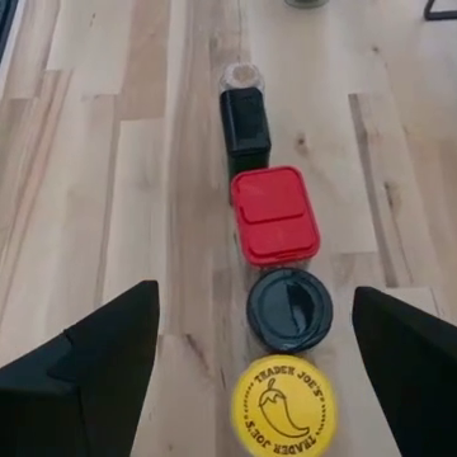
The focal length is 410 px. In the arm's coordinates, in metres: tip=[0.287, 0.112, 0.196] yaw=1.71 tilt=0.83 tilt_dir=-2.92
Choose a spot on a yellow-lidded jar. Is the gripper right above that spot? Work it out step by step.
Yellow-lidded jar: at (284, 405)
Going straight down, the gripper lands at: (260, 360)
Offset right in the image ≈ 0.010 m
Offset up in the image ≈ -0.021 m
Image right, in the arm's axes = (cos(yaw), sin(yaw)) = (cos(1.71), sin(1.71)) = (-0.139, 0.990)
Image up, in the arm's axes = (-sin(yaw), cos(yaw)) = (-0.990, -0.139)
Move = offset right × image right + offset up × image up = 0.010 × (-0.139, 0.990) + (-0.021) × (-0.990, -0.139) = (0.019, 0.013) m
Goal = tip + move = (0.287, 0.112) + (0.019, 0.013) = (0.306, 0.125) m
Distance to move = √(0.019² + 0.013²) = 0.023 m
Lined up (within 0.02 m)? 0.023 ≥ 0.02, so no
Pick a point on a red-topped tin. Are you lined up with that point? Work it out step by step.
Red-topped tin: at (278, 234)
Going straight down, the gripper lands at: (260, 360)
Offset right in the image ≈ 0.014 m
Offset up in the image ≈ 0.079 m
Image right, in the arm's axes = (cos(yaw), sin(yaw)) = (cos(1.71), sin(1.71)) = (-0.139, 0.990)
Image up, in the arm's axes = (-sin(yaw), cos(yaw)) = (-0.990, -0.139)
Move = offset right × image right + offset up × image up = 0.014 × (-0.139, 0.990) + 0.079 × (-0.990, -0.139) = (-0.080, 0.003) m
Goal = tip + move = (0.287, 0.112) + (-0.080, 0.003) = (0.207, 0.115) m
Distance to move = √((-0.080)² + 0.003²) = 0.080 m
Lined up (within 0.02 m)? 0.080 ≥ 0.02, so no
